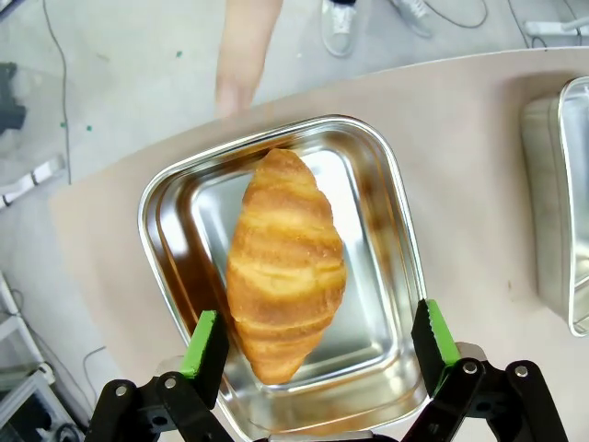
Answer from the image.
<question>I need to know if the bread at (285, 276) is closer than 100 millimetres to the camera. Yes or no?</question>
<answer>No.</answer>
<question>Depth check: which is nearer the camera, the surface at (541, 420) or the surface at (359, 249)?</question>
<answer>The surface at (541, 420).</answer>
<question>What's the 3D distance the surface at (359, 249) to the bread at (285, 276)?</question>
<answer>64 millimetres.</answer>
<question>Say whether the surface at (411, 229) is located less than 70 millimetres from the camera that shot this. Yes or no?</question>
<answer>No.</answer>
<question>How far away from the viewer does the surface at (131, 395) sit?</question>
<answer>84 millimetres.</answer>
<question>Is the surface at (554, 221) less than 83 millimetres from the camera? Yes or no?</question>
<answer>No.</answer>
